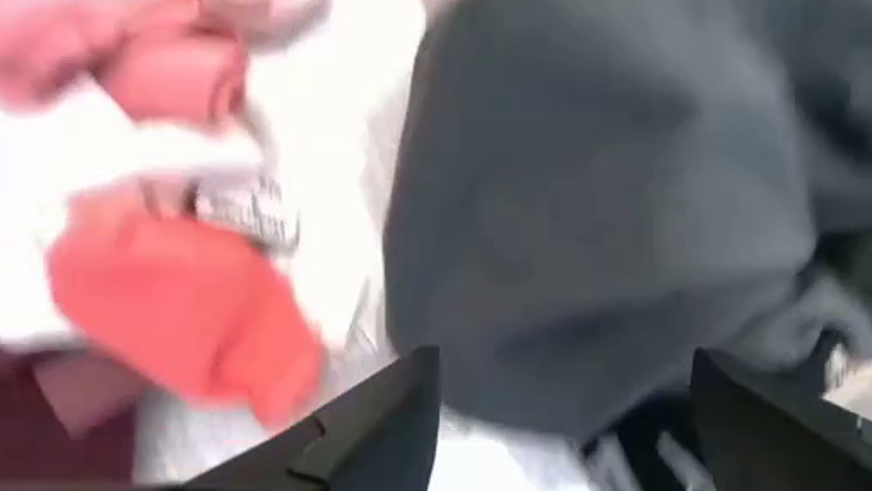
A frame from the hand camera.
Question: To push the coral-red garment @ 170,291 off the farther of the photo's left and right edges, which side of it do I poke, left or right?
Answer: Left

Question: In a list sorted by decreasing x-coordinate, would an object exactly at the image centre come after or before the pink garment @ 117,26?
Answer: Before

